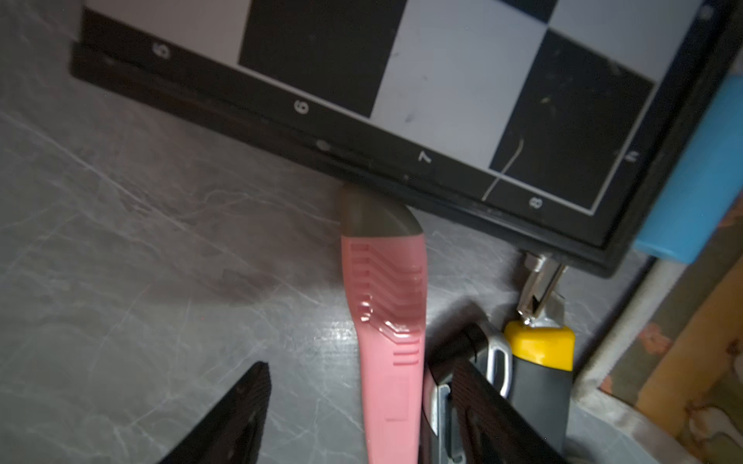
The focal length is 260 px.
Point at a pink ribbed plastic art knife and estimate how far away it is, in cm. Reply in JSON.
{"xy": [383, 242], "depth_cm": 9.9}
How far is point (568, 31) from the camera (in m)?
0.067
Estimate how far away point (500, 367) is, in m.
0.114
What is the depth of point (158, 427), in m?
0.130
